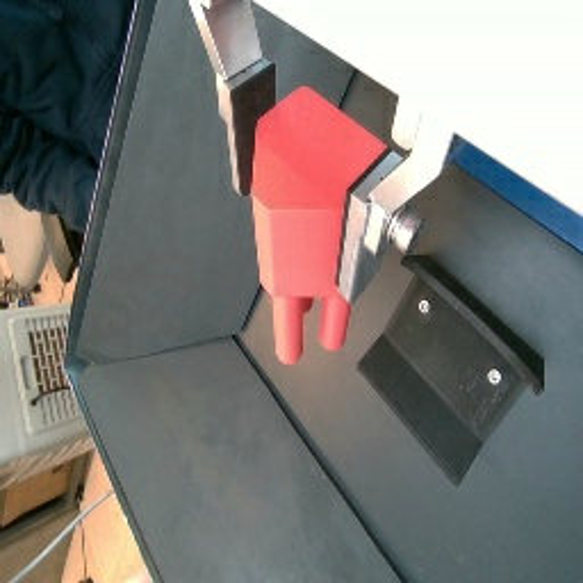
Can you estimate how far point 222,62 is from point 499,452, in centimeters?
34.2 cm.
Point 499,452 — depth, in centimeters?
32.3 cm.
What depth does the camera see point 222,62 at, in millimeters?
125 mm.
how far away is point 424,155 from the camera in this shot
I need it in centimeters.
9.0 cm.
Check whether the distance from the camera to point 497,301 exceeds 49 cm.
Nope.
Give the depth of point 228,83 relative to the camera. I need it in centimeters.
12.9 cm.
